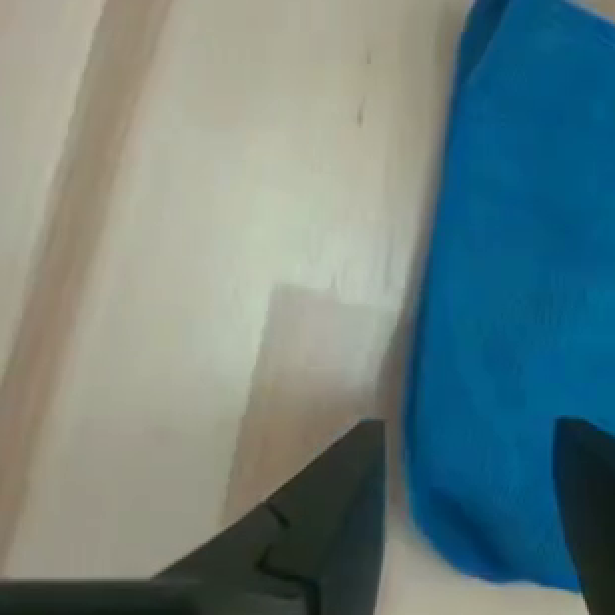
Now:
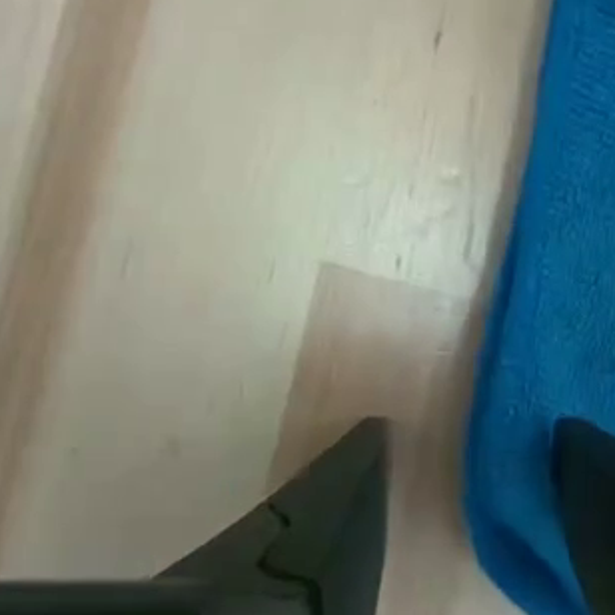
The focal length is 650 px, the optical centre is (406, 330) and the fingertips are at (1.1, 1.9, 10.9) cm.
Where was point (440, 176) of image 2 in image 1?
[366, 220]
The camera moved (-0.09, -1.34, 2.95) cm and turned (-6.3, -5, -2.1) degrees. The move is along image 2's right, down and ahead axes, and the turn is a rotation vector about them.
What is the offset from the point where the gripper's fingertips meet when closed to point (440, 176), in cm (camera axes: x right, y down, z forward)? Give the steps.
Match in image 1: (366, 220)
Lens distortion: small
Corrected for the turn = (366, 220) rotated by (6.3, 5, 2.1) degrees = (428, 145)
Shift in y = 145 - 176 = -31 px
Pixels from centre = 145 - 330 = -185 px
Depth = (focal length × move down - pixels from centre × move ahead) / shift = (650 × (-1.34) - (-185) × 2.95) / (-31) = (-871 - (-545.75)) / (-31) = -325.25 / (-31) = 10.5 cm
Right of the camera = (x - centre x) × depth / focal length = (440 - 406) × 10.5 / 650 = 0.5 cm
Down from the camera = (y - centre y) × depth / focal length = (176 - 330) × 10.5 / 650 = -2.5 cm
From the fingertips = (right, down, depth) - fingertips = (0.5, -2.5, 10.5) - (1.1, 1.9, 10.9) = (-0.6, -4.4, -0.4) cm
Between the fingers? no
